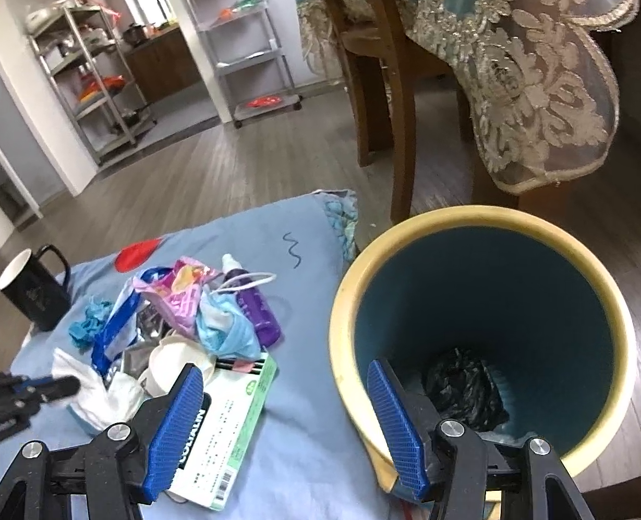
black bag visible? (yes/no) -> yes
